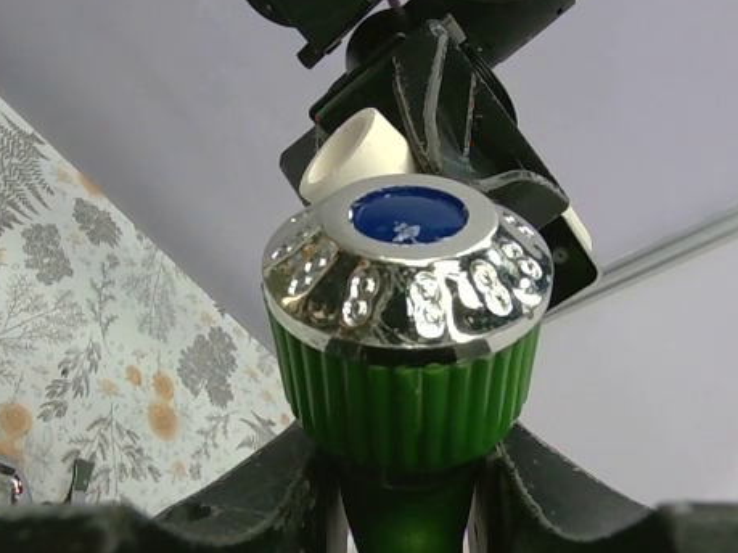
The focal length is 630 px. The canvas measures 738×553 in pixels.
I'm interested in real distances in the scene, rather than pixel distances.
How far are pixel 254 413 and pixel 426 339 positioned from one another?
760mm

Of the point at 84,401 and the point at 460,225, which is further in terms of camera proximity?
the point at 84,401

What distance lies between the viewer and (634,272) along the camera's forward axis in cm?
86.7

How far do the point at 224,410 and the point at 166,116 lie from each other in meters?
0.35

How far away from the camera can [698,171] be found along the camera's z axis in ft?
2.61

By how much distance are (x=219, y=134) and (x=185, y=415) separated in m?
0.33

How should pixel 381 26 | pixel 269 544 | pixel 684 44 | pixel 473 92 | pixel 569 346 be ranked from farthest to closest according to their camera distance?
pixel 569 346
pixel 684 44
pixel 381 26
pixel 473 92
pixel 269 544

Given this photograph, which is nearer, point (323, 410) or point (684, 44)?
point (323, 410)

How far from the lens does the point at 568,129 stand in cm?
76.1

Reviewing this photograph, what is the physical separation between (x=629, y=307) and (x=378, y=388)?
0.86 meters

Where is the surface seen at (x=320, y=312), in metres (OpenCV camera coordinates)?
(-0.006, 0.004, 0.074)

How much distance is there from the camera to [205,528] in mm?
66

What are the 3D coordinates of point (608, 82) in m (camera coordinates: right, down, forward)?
(0.279, -0.225, 0.726)

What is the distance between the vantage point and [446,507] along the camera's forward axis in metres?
0.09

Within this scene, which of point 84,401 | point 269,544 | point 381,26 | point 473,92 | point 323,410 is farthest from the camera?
point 84,401

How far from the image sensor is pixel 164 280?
0.77 meters

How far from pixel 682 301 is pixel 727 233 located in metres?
0.11

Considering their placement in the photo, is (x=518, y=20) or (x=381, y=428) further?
(x=518, y=20)

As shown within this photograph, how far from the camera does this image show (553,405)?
81.6 centimetres

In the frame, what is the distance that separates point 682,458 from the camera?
0.67 m

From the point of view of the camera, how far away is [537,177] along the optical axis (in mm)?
248

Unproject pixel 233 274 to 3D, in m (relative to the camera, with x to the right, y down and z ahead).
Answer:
(-0.187, -0.002, 0.899)

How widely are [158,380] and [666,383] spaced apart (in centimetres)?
59.3
